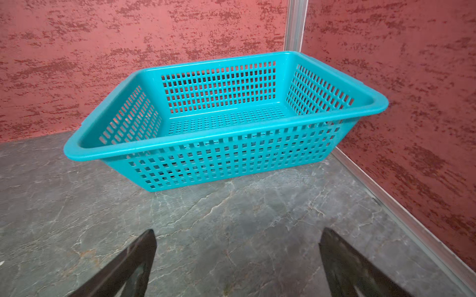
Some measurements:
Query: Is the gripper currently to the right of the basket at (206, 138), so that it must move left?
Result: Yep
Query: What is the remaining forward travel for the fingers to reach the basket? [millimetres] A rough figure will do. Digits only.
Result: 83
Query: To aim the TCP right at the basket, is that up or down in the image?
Result: up
